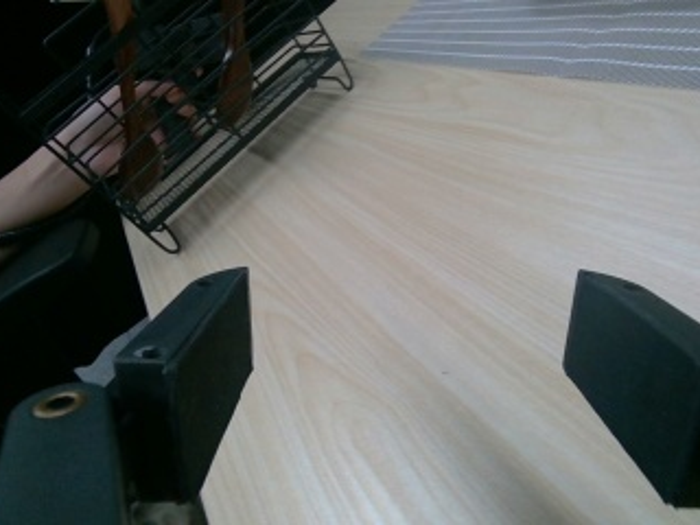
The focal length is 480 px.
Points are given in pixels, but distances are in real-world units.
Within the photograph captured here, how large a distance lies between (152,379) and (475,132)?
0.777 ft

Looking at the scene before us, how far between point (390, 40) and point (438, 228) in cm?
26.1

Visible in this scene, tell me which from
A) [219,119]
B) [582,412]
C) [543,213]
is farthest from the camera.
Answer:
[219,119]

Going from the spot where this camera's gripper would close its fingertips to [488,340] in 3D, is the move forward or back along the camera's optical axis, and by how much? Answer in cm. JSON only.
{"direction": "forward", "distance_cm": 6.3}

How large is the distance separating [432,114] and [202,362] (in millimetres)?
261

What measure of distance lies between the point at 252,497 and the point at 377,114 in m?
0.257

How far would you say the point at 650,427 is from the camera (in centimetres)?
7.4

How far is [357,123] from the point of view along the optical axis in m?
0.348

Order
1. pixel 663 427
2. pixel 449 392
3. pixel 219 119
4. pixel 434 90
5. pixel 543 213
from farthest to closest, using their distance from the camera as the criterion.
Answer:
pixel 219 119
pixel 434 90
pixel 543 213
pixel 449 392
pixel 663 427

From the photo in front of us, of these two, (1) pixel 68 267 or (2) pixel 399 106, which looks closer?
(2) pixel 399 106

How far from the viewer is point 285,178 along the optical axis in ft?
1.163

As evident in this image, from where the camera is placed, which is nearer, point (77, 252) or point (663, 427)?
point (663, 427)

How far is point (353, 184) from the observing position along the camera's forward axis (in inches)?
11.67

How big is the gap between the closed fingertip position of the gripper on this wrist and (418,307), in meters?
0.094

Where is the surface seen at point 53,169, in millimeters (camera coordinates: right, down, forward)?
(-277, -87, 449)

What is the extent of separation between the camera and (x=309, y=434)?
0.629 ft

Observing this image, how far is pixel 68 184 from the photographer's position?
1.495 feet

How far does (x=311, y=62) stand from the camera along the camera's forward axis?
1.359ft

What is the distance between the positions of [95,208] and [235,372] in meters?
0.472

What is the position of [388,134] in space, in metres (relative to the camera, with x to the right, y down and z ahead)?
(0.025, -0.084, 0.313)

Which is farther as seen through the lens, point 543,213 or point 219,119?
point 219,119

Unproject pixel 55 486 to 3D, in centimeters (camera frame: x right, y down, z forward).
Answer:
(-3.0, 2.3, 4.9)

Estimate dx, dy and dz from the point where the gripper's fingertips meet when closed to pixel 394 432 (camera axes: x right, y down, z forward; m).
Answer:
(0.004, 0.055, 0.059)

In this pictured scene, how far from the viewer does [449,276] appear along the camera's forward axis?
205 millimetres

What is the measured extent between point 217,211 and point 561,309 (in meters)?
0.285

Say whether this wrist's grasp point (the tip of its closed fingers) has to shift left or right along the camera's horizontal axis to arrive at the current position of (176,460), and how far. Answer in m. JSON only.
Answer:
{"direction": "left", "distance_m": 0.036}

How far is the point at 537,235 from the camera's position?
7.63 inches
